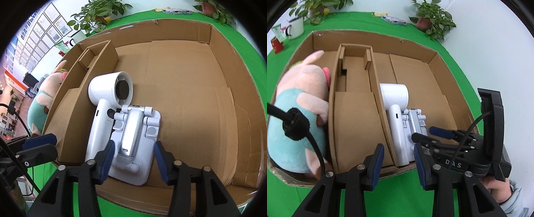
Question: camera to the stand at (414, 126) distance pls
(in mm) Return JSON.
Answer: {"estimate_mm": 211}

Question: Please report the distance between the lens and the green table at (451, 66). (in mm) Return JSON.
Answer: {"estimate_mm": 587}

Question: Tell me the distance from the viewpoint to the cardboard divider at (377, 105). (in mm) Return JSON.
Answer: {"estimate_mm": 171}

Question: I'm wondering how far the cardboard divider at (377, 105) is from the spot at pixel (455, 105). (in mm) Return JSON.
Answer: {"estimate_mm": 250}

